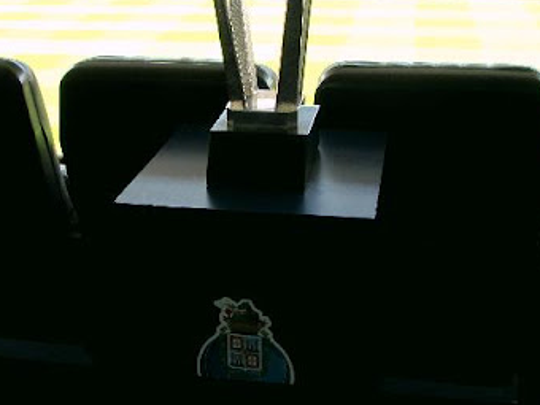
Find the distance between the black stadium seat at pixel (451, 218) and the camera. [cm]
242.8 cm.
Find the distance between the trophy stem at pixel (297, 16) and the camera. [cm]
232.7 cm.
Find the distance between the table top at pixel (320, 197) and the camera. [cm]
215.8 cm.
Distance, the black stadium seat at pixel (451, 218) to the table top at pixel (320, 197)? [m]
0.381 m.
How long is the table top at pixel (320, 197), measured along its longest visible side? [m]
0.445 m.
